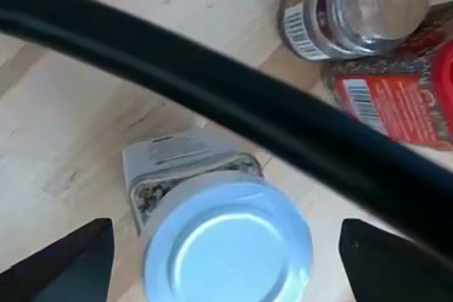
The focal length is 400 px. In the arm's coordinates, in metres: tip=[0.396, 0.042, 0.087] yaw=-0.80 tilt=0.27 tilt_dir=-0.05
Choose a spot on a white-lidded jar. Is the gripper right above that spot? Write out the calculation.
White-lidded jar: at (224, 230)
Where the gripper would land: (227, 234)
Offset right in the image ≈ -0.004 m
Offset up in the image ≈ 0.006 m
Image right, in the arm's axes = (cos(yaw), sin(yaw)) = (cos(-0.80), sin(-0.80)) = (0.697, -0.717)
Image up, in the arm's axes = (-sin(yaw), cos(yaw)) = (0.717, 0.697)
Move = offset right × image right + offset up × image up = -0.004 × (0.697, -0.717) + 0.006 × (0.717, 0.697) = (0.002, 0.007) m
Target = tip + move = (0.396, 0.042) + (0.002, 0.007) = (0.398, 0.049) m
Length of the move = √(0.002² + 0.007²) = 0.007 m
Lined up (within 0.02 m)? 0.007 < 0.02, so yes
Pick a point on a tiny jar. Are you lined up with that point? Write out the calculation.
Tiny jar: at (353, 9)
Where the gripper would land: (227, 234)
Offset right in the image ≈ 0.058 m
Offset up in the image ≈ 0.070 m
Image right, in the arm's axes = (cos(yaw), sin(yaw)) = (cos(-0.80), sin(-0.80)) = (0.697, -0.717)
Image up, in the arm's axes = (-sin(yaw), cos(yaw)) = (0.717, 0.697)
Move = offset right × image right + offset up × image up = 0.058 × (0.697, -0.717) + 0.070 × (0.717, 0.697) = (0.091, 0.007) m
Target = tip + move = (0.396, 0.042) + (0.091, 0.007) = (0.487, 0.049) m
Length of the move = √(0.091² + 0.007²) = 0.091 m
Lined up (within 0.02 m)? 0.091 ≥ 0.02, so no
